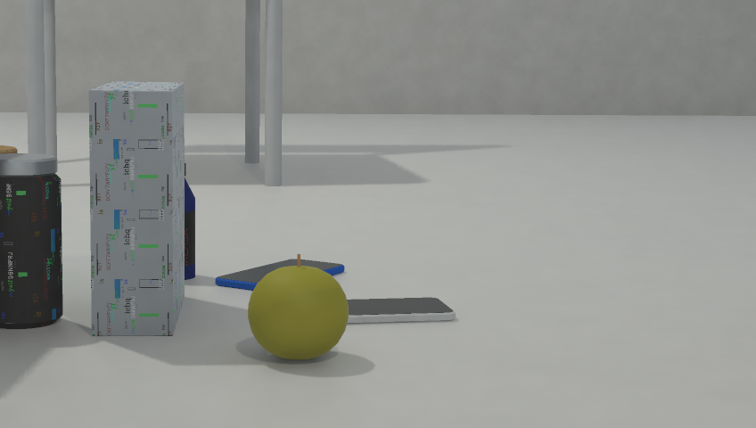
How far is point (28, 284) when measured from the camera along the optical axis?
1198mm

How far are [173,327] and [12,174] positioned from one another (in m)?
0.19

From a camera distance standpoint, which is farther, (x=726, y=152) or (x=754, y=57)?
(x=754, y=57)

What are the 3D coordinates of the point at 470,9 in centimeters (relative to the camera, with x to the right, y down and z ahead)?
(27.9, -62.0, 421.3)

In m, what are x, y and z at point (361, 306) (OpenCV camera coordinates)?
(-0.015, 0.085, 1.287)

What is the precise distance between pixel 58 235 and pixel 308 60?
2.97 meters

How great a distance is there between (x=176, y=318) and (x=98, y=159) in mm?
162

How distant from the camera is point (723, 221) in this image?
1.96 metres

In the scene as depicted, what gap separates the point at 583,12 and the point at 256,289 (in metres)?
3.33

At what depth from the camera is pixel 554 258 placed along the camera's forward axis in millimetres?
1624

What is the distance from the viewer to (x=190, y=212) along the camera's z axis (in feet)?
4.74

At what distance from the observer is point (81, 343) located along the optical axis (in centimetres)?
115.5

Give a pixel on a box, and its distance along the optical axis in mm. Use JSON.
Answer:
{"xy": [136, 208], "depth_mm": 1170}

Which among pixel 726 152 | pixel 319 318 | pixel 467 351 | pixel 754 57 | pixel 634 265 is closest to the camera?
pixel 319 318

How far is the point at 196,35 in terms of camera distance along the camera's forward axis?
4.08 metres

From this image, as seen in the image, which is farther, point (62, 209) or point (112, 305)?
point (62, 209)

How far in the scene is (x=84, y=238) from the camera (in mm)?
1713

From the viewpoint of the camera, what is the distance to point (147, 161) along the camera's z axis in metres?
1.17
